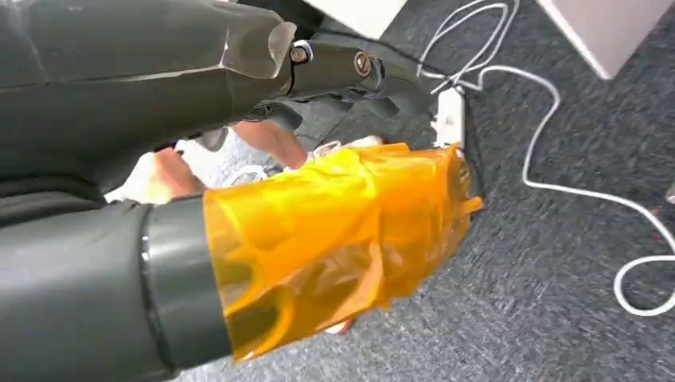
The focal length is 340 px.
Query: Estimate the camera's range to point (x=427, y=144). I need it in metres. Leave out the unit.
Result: 0.754
